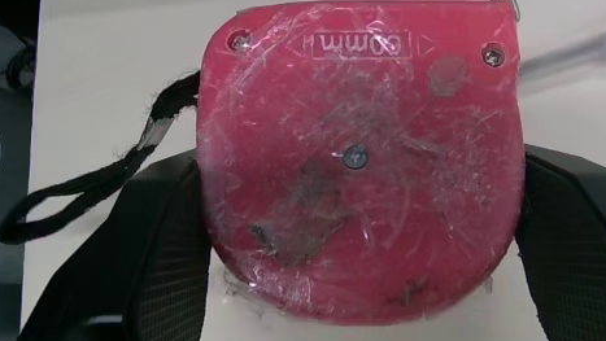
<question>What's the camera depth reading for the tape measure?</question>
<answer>approx. 3.3 in</answer>
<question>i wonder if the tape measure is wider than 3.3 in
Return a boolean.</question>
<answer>false</answer>
